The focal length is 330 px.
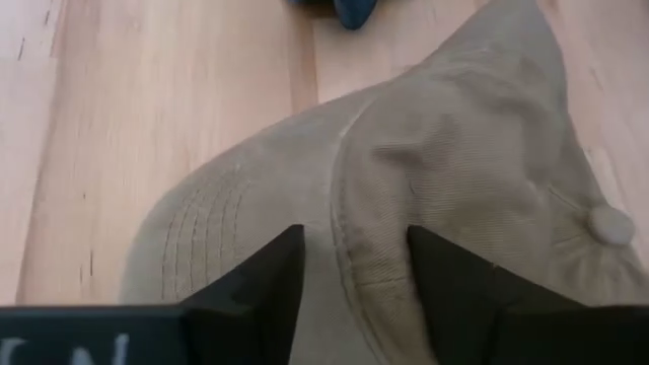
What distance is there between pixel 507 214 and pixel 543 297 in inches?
2.52

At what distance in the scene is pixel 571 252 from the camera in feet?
0.419

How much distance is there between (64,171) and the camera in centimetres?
15.6

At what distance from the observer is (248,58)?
171mm

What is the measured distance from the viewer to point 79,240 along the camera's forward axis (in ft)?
0.484

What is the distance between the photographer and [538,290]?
2.48 inches

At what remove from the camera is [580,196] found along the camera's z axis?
0.137m

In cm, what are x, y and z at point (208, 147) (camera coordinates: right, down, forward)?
(-5.8, -1.9, 15.9)

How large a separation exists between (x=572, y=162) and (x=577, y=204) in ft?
0.067

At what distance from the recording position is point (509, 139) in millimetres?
126

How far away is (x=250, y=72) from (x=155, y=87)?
0.049 m

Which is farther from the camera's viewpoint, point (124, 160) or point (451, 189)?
point (124, 160)

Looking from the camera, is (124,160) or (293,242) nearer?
(293,242)

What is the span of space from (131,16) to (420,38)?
0.157 metres

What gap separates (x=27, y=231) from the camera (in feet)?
0.487

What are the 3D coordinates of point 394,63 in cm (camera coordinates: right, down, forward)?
(3.5, -6.4, 17.2)

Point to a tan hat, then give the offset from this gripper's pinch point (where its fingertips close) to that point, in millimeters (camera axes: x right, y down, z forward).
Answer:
[456,161], offset (36, -28, 8)

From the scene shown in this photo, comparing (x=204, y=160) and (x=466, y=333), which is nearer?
(x=466, y=333)
